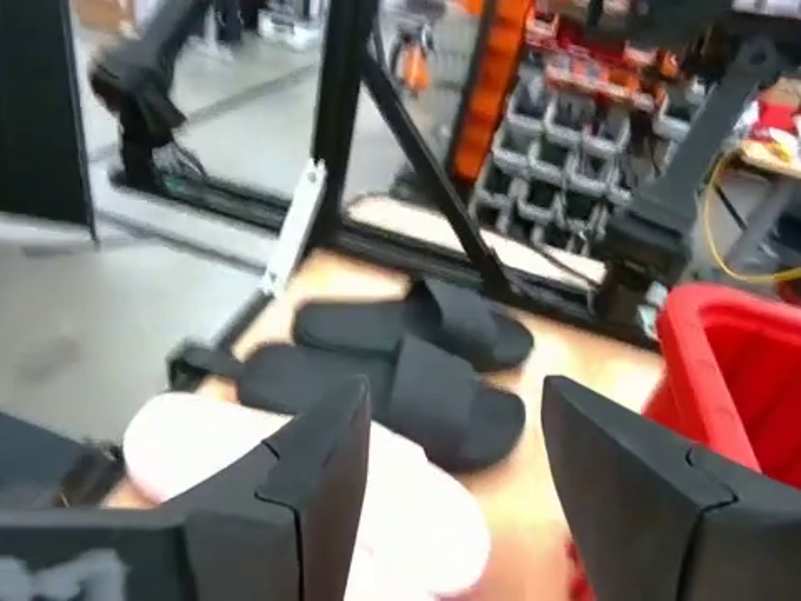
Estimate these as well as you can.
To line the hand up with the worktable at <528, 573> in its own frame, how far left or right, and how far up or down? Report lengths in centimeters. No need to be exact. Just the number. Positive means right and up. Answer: (8, -25)
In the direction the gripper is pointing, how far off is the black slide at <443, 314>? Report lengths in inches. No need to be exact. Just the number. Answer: 14
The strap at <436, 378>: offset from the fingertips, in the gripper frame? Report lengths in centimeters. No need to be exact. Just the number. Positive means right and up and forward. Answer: (2, -15, 29)
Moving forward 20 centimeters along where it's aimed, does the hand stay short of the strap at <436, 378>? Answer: yes
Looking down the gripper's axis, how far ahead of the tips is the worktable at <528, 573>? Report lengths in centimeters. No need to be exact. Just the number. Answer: 19
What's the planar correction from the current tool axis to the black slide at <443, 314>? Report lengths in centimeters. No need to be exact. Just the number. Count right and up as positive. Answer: (2, -13)
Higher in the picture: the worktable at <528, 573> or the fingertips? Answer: the fingertips
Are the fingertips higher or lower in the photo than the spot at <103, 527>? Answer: higher
